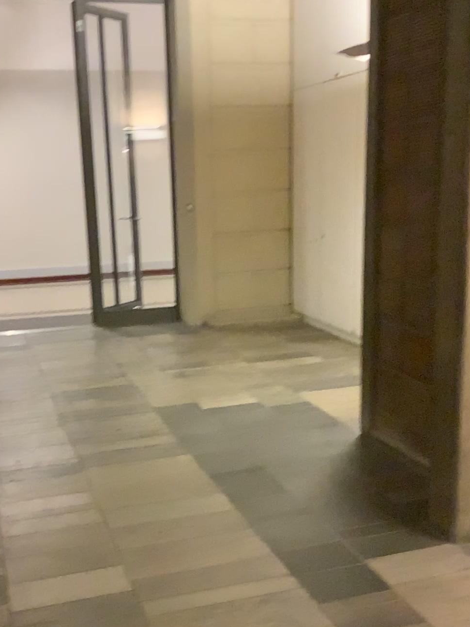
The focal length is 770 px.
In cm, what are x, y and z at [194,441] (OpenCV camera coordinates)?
(-23, 73, 434)

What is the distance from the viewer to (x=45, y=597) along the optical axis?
274 centimetres

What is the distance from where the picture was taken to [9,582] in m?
2.84

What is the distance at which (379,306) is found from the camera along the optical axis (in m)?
4.17

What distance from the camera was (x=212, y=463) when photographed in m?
4.03

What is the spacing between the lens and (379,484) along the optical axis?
3738 mm

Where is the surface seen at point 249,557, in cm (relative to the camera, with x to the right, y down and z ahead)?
(6, 97, 304)

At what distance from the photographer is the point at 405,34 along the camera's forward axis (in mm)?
3785

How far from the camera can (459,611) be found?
8.69 feet

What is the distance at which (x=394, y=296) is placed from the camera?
4.08m

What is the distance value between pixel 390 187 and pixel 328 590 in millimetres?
2080

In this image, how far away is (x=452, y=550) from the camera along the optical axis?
3.09 meters

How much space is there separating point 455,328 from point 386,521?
935 mm

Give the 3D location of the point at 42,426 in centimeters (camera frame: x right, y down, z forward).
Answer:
(-117, 68, 458)
